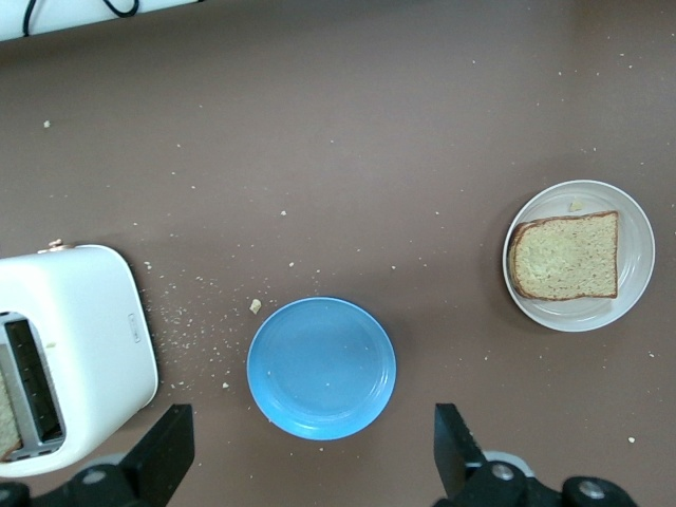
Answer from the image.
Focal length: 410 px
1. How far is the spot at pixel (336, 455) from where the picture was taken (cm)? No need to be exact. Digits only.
58
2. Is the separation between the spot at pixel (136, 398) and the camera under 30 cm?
nope
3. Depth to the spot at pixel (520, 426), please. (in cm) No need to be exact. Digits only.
57
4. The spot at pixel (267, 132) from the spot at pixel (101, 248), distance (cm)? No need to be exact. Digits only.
26
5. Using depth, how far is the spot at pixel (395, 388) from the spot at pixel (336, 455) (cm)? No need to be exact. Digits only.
13
